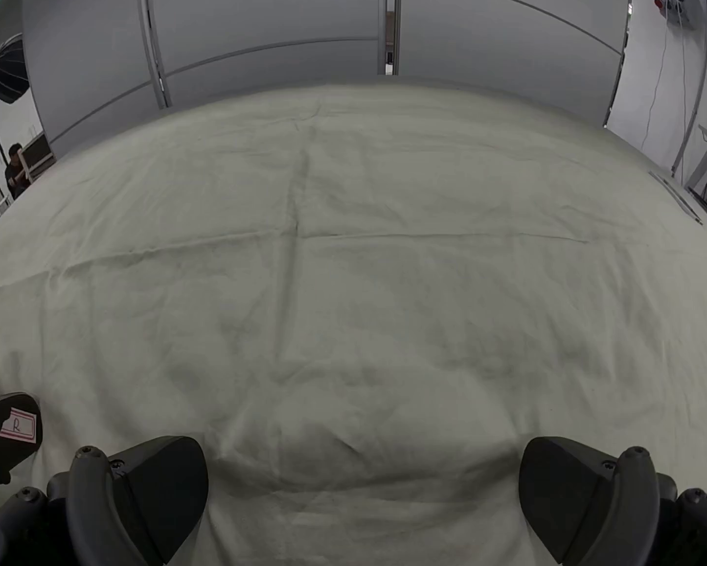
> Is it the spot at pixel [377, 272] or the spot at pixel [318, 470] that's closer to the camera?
the spot at pixel [318, 470]
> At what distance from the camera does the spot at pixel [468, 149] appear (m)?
around 0.215 meters
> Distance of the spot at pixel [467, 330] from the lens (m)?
around 0.101 meters
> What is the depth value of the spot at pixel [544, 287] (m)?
around 0.113 meters
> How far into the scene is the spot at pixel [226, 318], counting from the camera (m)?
around 0.107 meters
